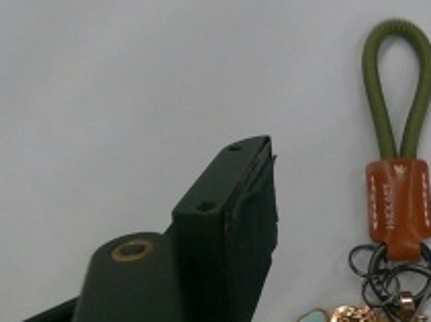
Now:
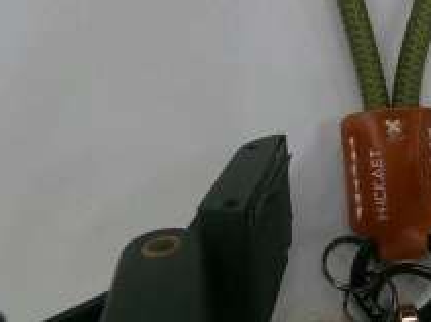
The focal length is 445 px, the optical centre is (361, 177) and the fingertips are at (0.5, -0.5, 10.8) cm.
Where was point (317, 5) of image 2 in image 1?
[354, 98]
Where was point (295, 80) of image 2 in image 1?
[337, 142]
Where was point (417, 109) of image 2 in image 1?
[414, 160]
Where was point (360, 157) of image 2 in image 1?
[377, 189]
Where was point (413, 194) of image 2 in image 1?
[410, 215]
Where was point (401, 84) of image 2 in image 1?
[405, 144]
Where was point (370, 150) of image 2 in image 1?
[384, 184]
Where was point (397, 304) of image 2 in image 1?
[399, 291]
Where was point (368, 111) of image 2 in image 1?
[383, 159]
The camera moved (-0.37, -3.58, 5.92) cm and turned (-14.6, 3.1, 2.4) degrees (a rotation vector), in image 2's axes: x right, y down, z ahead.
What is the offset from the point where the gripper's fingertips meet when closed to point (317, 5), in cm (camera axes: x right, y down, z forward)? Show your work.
Same point in image 1: (354, 98)
Lens distortion: small
Without the rotation = (354, 98) rotated by (14.6, -3.1, -2.4) degrees = (322, -27)
Disparity in y = -27 − 5 = -32 px
Pixels from centre = -27 − 177 = -204 px
Depth = (focal length × move down − pixels from centre × move ahead) ÷ disparity = (445 × (-3.58) − (-204) × 5.92) ÷ (-32) = (-1593.1 − (-1207.68)) ÷ (-32) = -385.42 ÷ (-32) = 12.0 cm
Right of the camera = (x − centre x) × depth ÷ focal length = (317 − 361) × 12.0 ÷ 445 = -1.2 cm
Down from the camera = (y − centre y) × depth ÷ focal length = (5 − 177) × 12.0 ÷ 445 = -4.6 cm
From the fingertips = (right, down, depth) − fingertips = (-1.2, -4.6, 12.0) − (0.5, -0.5, 10.8) = (-1.7, -4.1, 1.2) cm
Is that point where the fingertips would close? no
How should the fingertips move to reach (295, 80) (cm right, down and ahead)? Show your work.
Same point in image 1: (337, 142)
Lens distortion: small
Without the rotation = (337, 142) rotated by (14.6, -3.1, -2.4) degrees = (307, 24)
Disparity in y = 24 − 80 = -56 px
Pixels from centre = 24 − 177 = -153 px
Depth = (focal length × move down − pixels from centre × move ahead) ÷ disparity = (445 × (-3.58) − (-153) × 5.92) ÷ (-56) = (-1593.1 − (-905.76)) ÷ (-56) = -687.34 ÷ (-56) = 12.3 cm
Right of the camera = (x − centre x) × depth ÷ focal length = (295 − 361) × 12.3 ÷ 445 = -1.8 cm
Down from the camera = (y − centre y) × depth ÷ focal length = (80 − 177) × 12.3 ÷ 445 = -2.7 cm
From the fingertips = (right, down, depth) − fingertips = (-1.8, -2.7, 12.3) − (0.5, -0.5, 10.8) = (-2.3, -2.2, 1.5) cm
Is that point where the fingertips would close? no
